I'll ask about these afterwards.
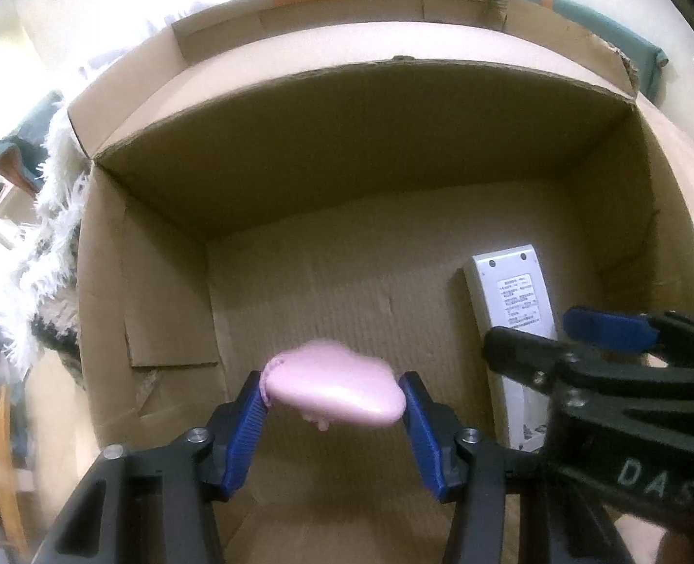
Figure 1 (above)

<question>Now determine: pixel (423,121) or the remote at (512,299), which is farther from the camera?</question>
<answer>remote at (512,299)</answer>
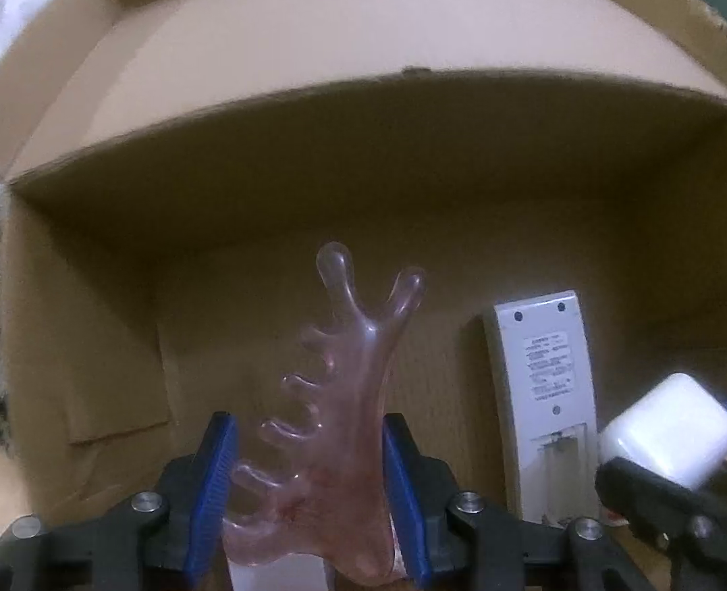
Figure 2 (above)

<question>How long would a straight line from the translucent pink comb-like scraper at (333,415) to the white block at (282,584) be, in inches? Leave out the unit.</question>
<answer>3.8</answer>
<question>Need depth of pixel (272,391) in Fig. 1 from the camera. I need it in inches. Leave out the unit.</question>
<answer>4.0</answer>
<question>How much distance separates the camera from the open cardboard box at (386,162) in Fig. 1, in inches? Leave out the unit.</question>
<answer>5.7</answer>
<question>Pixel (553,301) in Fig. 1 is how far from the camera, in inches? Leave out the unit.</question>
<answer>6.5</answer>
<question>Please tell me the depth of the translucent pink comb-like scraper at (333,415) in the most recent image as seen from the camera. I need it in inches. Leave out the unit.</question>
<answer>4.4</answer>
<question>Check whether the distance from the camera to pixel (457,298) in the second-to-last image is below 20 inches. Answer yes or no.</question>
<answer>yes</answer>
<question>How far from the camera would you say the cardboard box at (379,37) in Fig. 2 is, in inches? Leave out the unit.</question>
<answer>4.3</answer>
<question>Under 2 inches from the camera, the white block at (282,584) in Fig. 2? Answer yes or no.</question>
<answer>no</answer>
